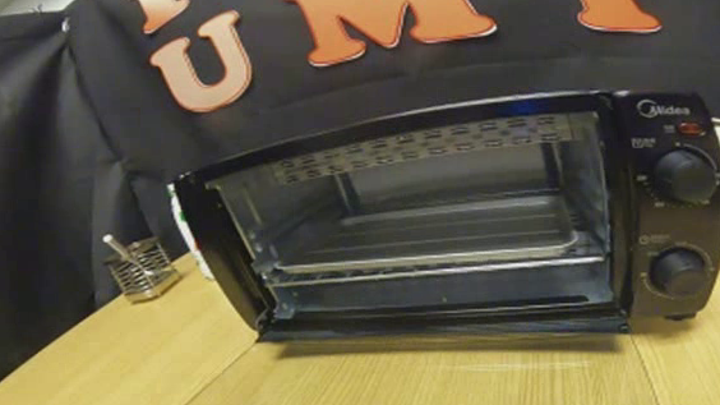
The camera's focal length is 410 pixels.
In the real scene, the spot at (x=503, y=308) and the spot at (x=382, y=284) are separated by 10.0 centimetres, point to point.
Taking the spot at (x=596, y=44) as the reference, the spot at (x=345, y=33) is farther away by 15.0 centimetres.
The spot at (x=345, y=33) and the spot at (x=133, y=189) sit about 80.0 centimetres from each other.
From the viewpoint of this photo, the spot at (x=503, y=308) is 26.1 centimetres away.
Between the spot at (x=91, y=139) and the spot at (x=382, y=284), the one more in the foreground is the spot at (x=382, y=284).
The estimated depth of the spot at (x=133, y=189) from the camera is 110.2 centimetres.
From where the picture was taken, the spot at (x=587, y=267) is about 24.2 centimetres away.
